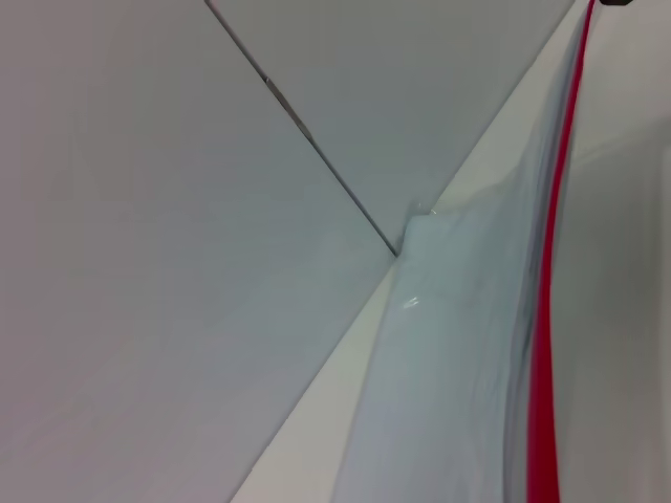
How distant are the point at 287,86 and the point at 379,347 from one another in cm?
17.1

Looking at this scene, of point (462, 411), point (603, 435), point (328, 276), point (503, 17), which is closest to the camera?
point (603, 435)

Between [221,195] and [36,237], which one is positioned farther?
[221,195]

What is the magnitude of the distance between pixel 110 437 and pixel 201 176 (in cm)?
14.6

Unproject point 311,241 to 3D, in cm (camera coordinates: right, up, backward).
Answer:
(-1.1, 0.8, -40.5)

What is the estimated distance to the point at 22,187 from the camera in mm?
295

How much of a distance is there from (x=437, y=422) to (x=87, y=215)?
0.684 ft

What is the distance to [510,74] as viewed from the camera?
1.672 ft

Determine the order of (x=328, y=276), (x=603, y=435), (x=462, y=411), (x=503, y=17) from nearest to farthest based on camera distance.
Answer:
(x=603, y=435)
(x=462, y=411)
(x=328, y=276)
(x=503, y=17)

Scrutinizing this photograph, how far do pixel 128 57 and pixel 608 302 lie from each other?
271 mm

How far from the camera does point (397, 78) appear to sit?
433 millimetres

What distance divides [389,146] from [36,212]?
23.1 centimetres

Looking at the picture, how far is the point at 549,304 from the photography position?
35.0 cm

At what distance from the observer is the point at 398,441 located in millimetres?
348

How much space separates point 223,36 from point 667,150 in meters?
0.263

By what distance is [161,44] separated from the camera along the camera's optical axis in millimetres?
326

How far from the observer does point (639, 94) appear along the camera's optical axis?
42.4 centimetres

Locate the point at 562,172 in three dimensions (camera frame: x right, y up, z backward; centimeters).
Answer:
(15.1, 5.3, -41.6)

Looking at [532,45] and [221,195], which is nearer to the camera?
[221,195]

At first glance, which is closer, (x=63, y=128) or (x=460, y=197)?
(x=63, y=128)

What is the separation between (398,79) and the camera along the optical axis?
433 millimetres

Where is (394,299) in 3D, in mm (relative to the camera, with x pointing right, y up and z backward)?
(44, -30, -428)

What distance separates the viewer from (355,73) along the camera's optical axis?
408 millimetres
